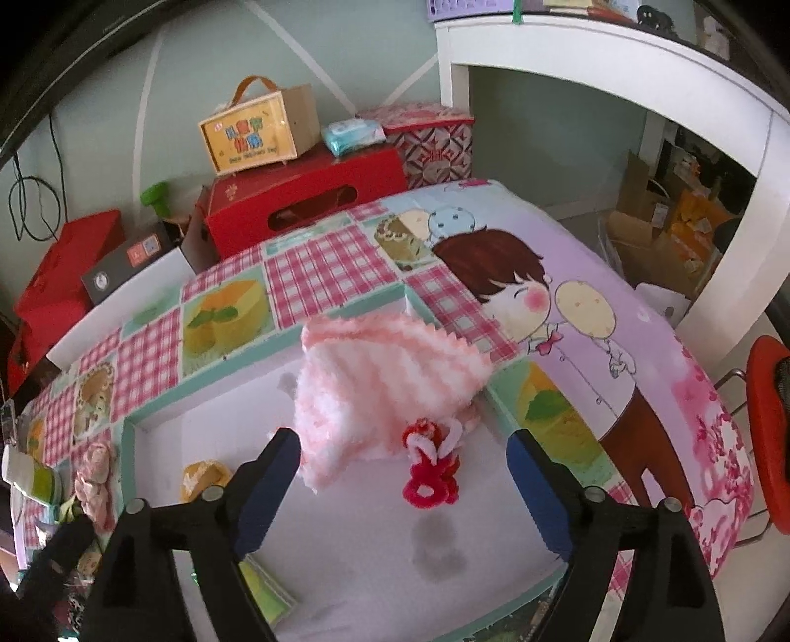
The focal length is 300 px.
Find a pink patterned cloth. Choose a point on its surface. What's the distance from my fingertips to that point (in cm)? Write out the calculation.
Where the fingertips would meet: pixel (402, 432), depth: about 12.9 cm
Pink patterned cloth: pixel (374, 373), depth: about 18.5 cm
Forward = object depth - fingertip depth = 18.5 - 12.9 = 5.6 cm
Right of the fingertips: about -1.7 cm
Down from the fingertips: about -2.1 cm
Straight-line distance = sqrt(forward^2 + right^2 + down^2) = sqrt(5.6^2 + (-1.7)^2 + (-2.1)^2) = 6.2 cm
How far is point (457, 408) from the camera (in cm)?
17.3
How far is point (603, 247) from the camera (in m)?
0.423
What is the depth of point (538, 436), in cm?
18.5
